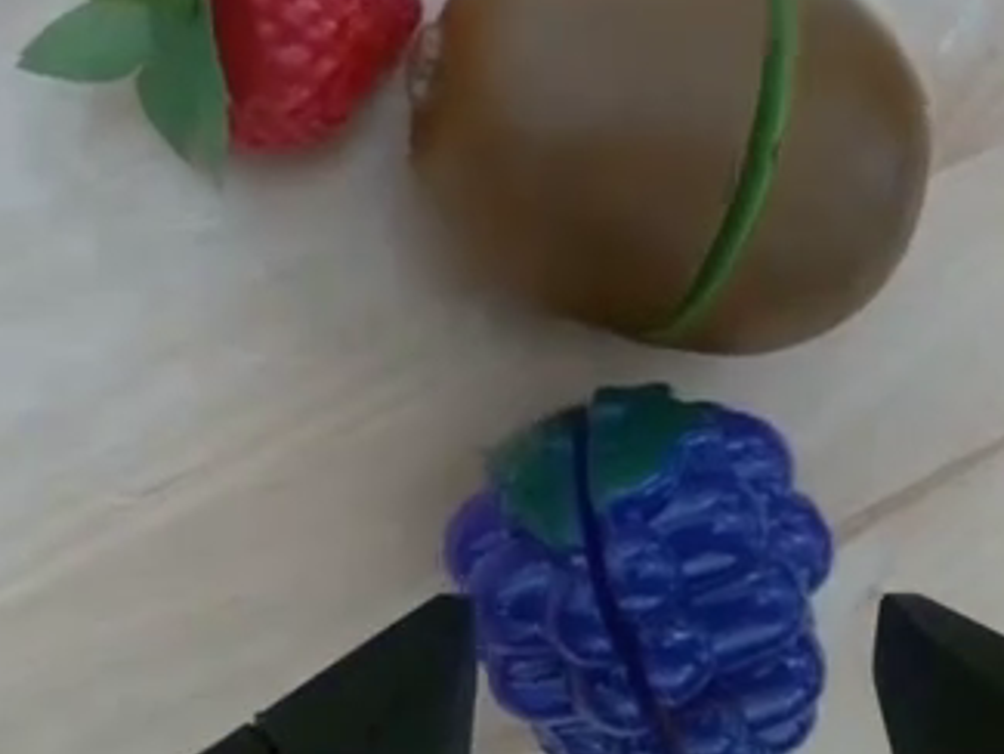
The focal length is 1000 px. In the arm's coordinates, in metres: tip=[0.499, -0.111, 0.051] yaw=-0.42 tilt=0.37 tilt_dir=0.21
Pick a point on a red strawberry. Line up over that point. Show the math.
Red strawberry: pixel (295, 23)
Where the gripper would land: (667, 631)
Error right in the picture ≈ -0.038 m
Error up in the picture ≈ 0.068 m
Picture right, in the arm's axes = (cos(yaw), sin(yaw)) = (cos(-0.42), sin(-0.42)) = (0.913, -0.408)
Picture up, in the arm's axes = (-sin(yaw), cos(yaw)) = (0.408, 0.913)
Move = error right * picture right + error up * picture up = -0.038 * (0.913, -0.408) + 0.068 * (0.408, 0.913) = (-0.007, 0.078) m
Target = tip + move = (0.499, -0.111) + (-0.007, 0.078) = (0.492, -0.033) m
Length of the move = sqrt((-0.007)^2 + 0.078^2) = 0.078 m
Lined up before the move (within 0.02 m)? 0.078 >= 0.02, so no
